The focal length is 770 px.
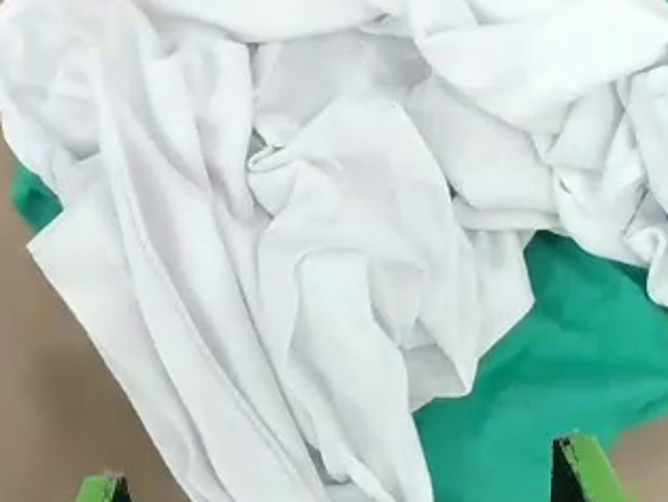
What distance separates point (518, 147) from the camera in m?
0.282

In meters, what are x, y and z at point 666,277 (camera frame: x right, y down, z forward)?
(0.132, 0.011, 0.286)

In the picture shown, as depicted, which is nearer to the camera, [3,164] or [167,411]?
[167,411]

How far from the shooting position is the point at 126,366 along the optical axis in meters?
0.288

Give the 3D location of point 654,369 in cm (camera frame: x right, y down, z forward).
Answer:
(13.2, 4.9, 29.7)

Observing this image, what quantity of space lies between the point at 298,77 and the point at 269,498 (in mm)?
170

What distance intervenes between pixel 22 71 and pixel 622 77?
0.236 metres

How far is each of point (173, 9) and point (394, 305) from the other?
0.479ft

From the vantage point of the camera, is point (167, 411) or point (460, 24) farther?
point (167, 411)

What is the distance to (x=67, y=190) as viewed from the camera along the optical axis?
293 millimetres

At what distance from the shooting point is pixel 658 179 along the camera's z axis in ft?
0.854

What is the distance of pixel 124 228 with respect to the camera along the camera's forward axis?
27.6 centimetres

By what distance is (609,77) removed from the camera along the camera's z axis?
255 millimetres

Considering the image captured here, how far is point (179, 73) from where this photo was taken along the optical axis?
27.7cm

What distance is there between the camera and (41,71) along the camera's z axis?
0.294m

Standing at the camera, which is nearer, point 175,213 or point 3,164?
point 175,213

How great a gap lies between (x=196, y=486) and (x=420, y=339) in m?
0.113
